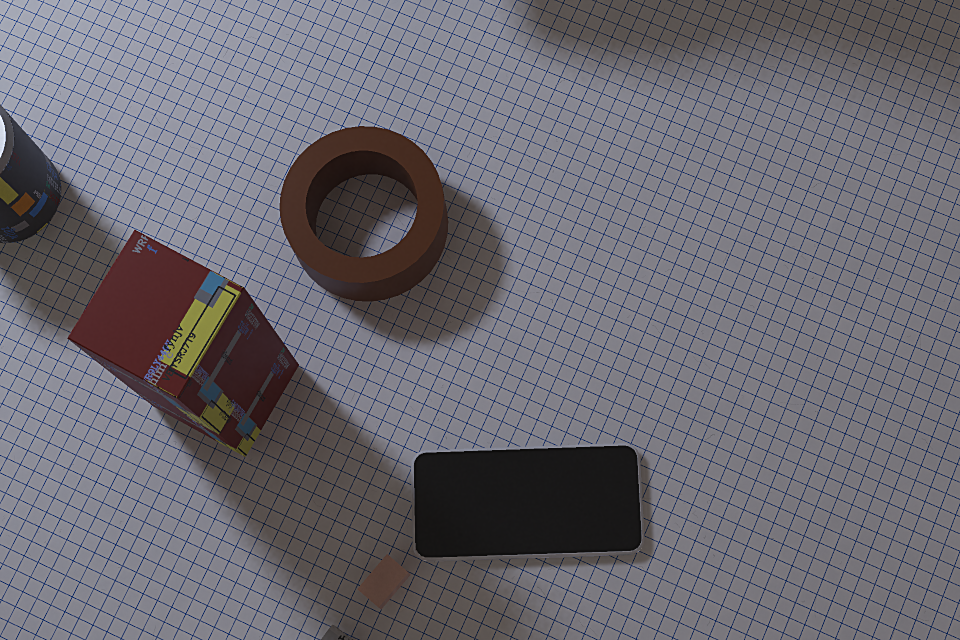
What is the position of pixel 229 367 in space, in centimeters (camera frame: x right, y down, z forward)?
(-14.9, 2.8, 92.9)

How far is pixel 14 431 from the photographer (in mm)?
1073

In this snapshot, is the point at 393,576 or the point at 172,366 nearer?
the point at 172,366

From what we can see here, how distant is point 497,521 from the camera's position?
1.03 m

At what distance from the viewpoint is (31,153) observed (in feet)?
3.44

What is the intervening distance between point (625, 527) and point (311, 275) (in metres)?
0.27

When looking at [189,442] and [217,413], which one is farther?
[189,442]

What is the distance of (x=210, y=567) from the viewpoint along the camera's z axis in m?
1.04

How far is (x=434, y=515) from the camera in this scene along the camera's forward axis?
1.04 metres

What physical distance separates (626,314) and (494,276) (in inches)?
3.75

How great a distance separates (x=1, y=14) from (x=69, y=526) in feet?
1.26

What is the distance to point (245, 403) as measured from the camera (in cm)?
99.7

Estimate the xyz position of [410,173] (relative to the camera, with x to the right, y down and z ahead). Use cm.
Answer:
(-4.7, -9.9, 105.6)

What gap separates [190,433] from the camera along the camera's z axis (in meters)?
1.07

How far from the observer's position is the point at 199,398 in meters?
0.90

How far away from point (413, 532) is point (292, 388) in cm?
13.2

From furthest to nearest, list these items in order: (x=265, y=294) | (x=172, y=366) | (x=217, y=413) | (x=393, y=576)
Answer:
(x=265, y=294), (x=393, y=576), (x=217, y=413), (x=172, y=366)

